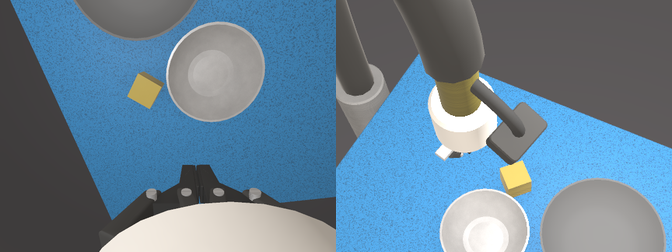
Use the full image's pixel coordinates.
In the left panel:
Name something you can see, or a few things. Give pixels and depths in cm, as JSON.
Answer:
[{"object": "block", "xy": [145, 89], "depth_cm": 25.7}, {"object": "bowl", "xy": [215, 71], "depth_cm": 27.1}]

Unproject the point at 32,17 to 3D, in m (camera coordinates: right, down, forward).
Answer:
(-0.207, -0.167, 0.271)

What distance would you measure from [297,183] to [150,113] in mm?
302

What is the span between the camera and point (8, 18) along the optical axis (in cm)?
100.4

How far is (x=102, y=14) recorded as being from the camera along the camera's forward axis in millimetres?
241

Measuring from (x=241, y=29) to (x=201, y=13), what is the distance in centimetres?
6.8

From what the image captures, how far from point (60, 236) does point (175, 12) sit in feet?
6.885

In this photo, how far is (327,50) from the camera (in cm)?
25.1

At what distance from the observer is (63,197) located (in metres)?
1.466

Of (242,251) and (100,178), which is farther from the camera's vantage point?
(100,178)

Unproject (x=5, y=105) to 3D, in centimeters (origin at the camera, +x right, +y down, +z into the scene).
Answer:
(-110.6, -13.8, 120.8)

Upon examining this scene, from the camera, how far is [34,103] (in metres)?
1.181

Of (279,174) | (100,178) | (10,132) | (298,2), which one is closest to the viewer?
(298,2)

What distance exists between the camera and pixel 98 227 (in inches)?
61.28

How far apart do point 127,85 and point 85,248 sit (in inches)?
77.89

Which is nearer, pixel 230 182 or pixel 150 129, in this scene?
pixel 150 129

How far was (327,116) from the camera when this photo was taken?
28.3 centimetres

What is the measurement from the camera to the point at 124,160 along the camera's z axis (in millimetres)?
350
